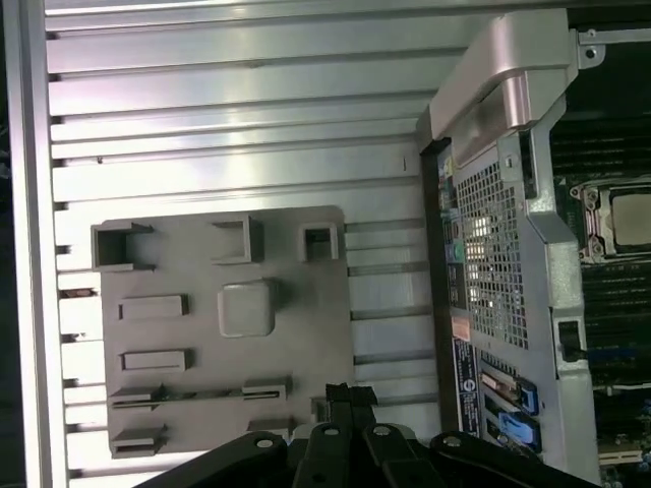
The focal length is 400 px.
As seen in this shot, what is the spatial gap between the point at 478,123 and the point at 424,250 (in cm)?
13.5

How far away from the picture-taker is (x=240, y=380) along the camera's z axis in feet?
1.153

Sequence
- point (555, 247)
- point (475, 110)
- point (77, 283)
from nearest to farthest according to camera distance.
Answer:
point (555, 247), point (475, 110), point (77, 283)

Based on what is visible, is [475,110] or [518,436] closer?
[518,436]

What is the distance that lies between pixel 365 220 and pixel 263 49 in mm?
184

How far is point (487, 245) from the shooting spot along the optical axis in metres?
0.265

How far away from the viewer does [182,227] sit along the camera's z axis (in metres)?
0.355

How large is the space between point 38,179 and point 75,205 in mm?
40

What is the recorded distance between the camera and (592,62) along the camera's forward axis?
0.204m

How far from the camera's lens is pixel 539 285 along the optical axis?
0.673 feet

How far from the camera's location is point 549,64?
0.202 meters

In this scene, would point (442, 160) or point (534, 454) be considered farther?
point (442, 160)

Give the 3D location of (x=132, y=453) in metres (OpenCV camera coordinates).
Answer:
(-0.156, 0.166, 0.325)

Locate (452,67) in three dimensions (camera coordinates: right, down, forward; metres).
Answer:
(0.119, -0.169, 0.371)

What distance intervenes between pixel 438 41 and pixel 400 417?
1.139 ft

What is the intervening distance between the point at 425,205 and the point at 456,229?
0.040m

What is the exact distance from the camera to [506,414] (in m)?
0.242

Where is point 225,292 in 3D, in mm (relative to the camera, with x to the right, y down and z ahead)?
(-53, 23, 217)

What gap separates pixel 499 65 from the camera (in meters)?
0.207

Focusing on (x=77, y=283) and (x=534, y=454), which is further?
(x=77, y=283)

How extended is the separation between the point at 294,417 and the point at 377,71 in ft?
1.054

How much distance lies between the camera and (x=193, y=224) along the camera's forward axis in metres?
0.355

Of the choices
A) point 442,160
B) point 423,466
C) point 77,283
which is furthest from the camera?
point 77,283
